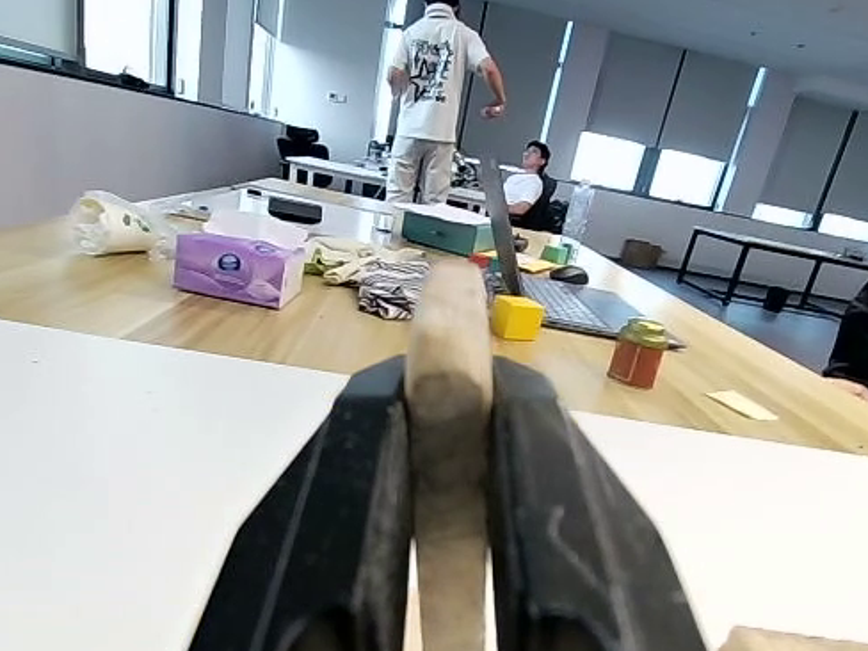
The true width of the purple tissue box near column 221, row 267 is 6.8 cm.
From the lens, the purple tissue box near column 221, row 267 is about 59.0 cm away.
